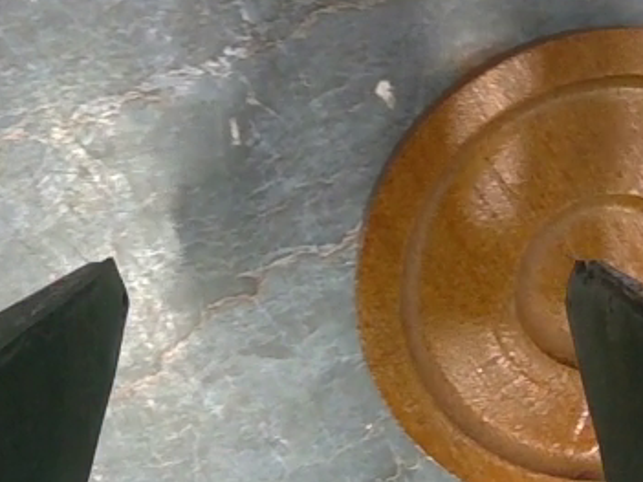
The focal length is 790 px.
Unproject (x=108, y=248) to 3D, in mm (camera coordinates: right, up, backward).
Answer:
(-47, -1, -180)

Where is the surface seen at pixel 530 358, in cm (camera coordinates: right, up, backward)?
(4.5, -2.5, -17.2)

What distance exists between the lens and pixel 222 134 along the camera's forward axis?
0.559ft

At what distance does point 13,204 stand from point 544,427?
5.03 inches

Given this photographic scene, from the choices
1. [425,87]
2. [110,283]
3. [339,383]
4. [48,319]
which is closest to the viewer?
[48,319]

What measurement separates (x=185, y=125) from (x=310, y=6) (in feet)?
0.121

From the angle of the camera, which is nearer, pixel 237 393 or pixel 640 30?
pixel 640 30

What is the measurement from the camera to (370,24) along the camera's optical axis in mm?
162

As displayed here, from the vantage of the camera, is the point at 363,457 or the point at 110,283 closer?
the point at 110,283

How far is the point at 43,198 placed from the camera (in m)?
0.177

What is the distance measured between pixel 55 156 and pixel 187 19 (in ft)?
0.138

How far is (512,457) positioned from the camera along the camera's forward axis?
17.9cm

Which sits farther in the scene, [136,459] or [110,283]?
[136,459]

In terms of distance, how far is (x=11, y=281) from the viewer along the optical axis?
183 mm

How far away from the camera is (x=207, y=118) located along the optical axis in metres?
0.170

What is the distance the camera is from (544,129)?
156mm

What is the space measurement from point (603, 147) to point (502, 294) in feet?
0.122

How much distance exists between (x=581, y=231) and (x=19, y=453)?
0.376 feet

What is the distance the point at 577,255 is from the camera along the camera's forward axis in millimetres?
167

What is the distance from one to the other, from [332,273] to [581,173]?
0.058 m

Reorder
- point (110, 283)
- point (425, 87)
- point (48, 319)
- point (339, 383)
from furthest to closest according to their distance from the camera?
point (339, 383) → point (425, 87) → point (110, 283) → point (48, 319)

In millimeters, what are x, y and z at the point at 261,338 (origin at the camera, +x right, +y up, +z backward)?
(-14, -22, -184)

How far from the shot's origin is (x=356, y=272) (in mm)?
178
